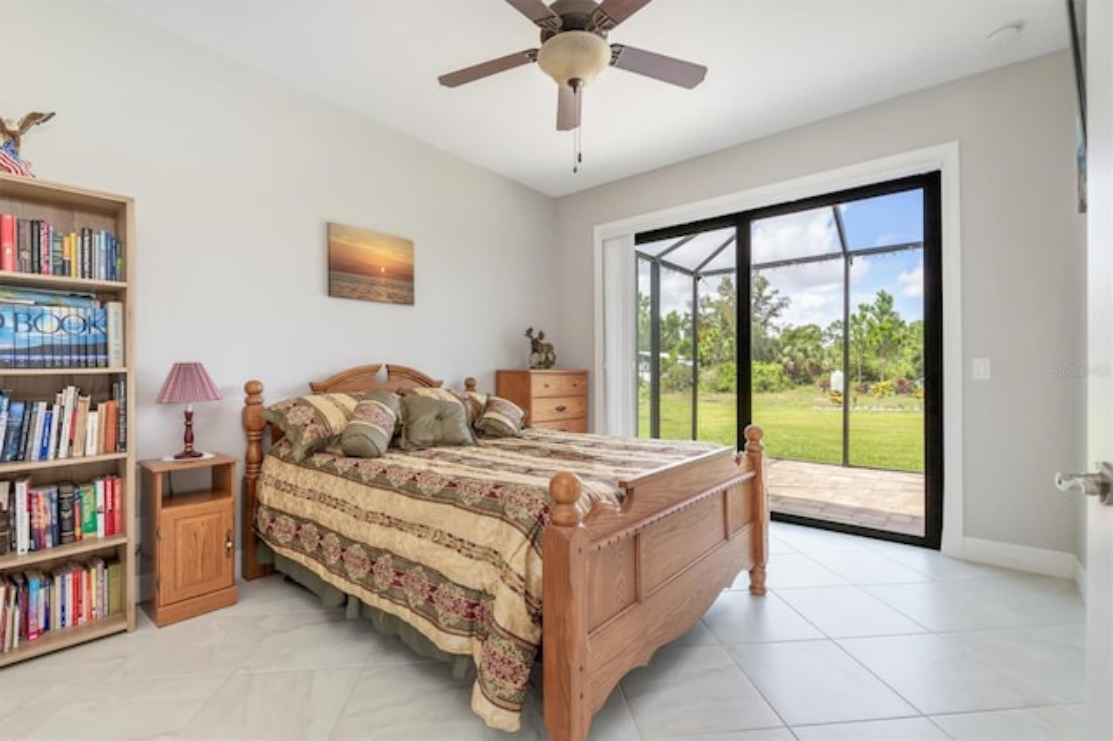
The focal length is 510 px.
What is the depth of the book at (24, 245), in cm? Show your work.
Opposite edges: (24, 218), (24, 272)
Real span ≈ 20.9 cm
Apparent span = 272 - 218 = 54 px
Distance from the camera = focal length × real span / apparent span = 510 × 20.9 / 54 = 197.4 cm
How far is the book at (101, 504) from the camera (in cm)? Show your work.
Opposite edges: (100, 478), (102, 538)
Real span ≈ 24.8 cm
Apparent span = √((102 - 100)² + (538 - 478)²) = 60 px
Distance from the camera = focal length × real span / apparent span = 510 × 24.8 / 60 = 210.8 cm
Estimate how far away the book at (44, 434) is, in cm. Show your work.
Opposite edges: (46, 402), (39, 460)
Real span ≈ 22.6 cm
Apparent span = √((46 - 39)² + (460 - 402)²) = 58 px
Distance from the camera = focal length × real span / apparent span = 510 × 22.6 / 58 = 198.7 cm
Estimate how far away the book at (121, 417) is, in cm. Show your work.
Opposite edges: (118, 374), (120, 451)
Real span ≈ 32.4 cm
Apparent span = √((120 - 118)² + (451 - 374)²) = 77 px
Distance from the camera = focal length × real span / apparent span = 510 × 32.4 / 77 = 214.6 cm
